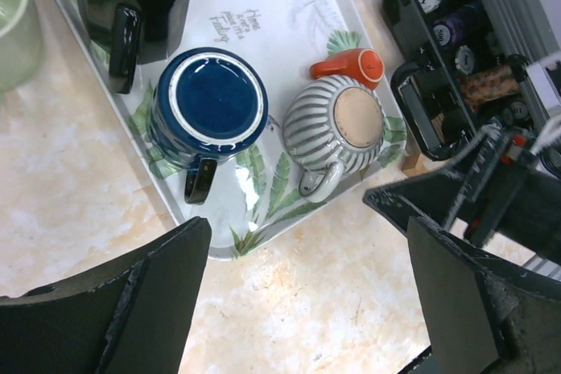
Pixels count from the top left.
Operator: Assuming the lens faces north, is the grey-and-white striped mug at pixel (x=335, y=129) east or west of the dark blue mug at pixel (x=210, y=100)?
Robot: east
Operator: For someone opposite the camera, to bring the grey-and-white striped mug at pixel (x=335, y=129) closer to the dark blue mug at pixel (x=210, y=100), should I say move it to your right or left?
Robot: right
